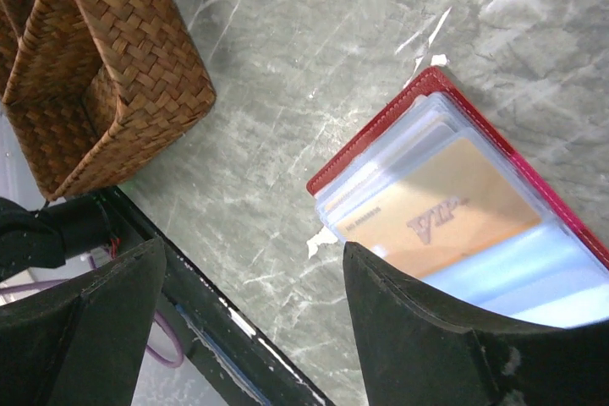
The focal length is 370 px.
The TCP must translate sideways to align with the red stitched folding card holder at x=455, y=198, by 0.10 meters right.
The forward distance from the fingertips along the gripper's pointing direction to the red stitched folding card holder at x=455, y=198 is 0.03 meters.
